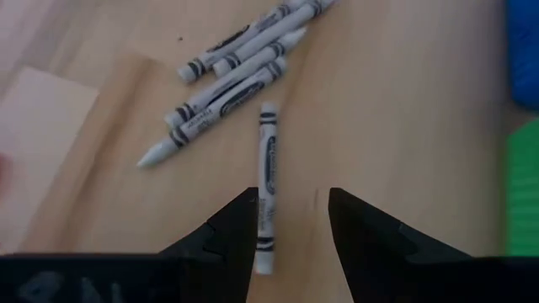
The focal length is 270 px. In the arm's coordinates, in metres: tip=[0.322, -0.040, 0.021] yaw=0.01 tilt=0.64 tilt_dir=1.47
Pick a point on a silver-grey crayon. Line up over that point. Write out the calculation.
Silver-grey crayon: pixel (267, 185)
Going straight down, the gripper lands at: (287, 207)
Error right in the image ≈ -0.010 m
Error up in the image ≈ 0.011 m
Image right, in the arm's axes = (cos(yaw), sin(yaw)) = (cos(0.01), sin(0.01)) = (1.000, 0.010)
Image up, in the arm's axes = (-sin(yaw), cos(yaw)) = (-0.010, 1.000)
Move = error right · image right + error up · image up = -0.010 · (1.000, 0.010) + 0.011 · (-0.010, 1.000) = (-0.010, 0.011) m
Target = tip + move = (0.322, -0.040) + (-0.010, 0.011) = (0.312, -0.029) m
Distance to move = √((-0.010)² + 0.011²) = 0.015 m
Lined up to begin with (within 0.02 m)? 0.015 < 0.02, so yes
